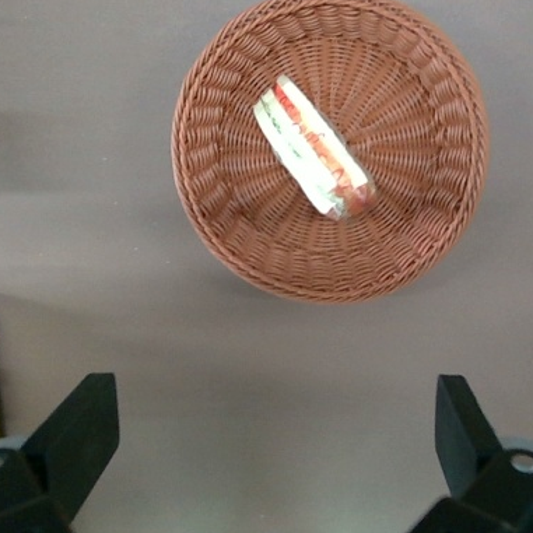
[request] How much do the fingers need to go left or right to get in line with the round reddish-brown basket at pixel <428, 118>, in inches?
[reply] right by 4.7 in
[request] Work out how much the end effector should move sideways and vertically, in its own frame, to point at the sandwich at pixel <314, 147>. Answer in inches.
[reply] right by 0.3 in, up by 2.1 in
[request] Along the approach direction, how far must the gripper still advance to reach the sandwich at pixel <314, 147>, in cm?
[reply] 31.0 cm
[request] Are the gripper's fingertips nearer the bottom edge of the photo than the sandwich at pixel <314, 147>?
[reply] yes
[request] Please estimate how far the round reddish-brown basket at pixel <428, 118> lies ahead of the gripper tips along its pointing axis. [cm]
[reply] 39.0 cm
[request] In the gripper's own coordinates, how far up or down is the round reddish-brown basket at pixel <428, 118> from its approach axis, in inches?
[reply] up by 3.1 in
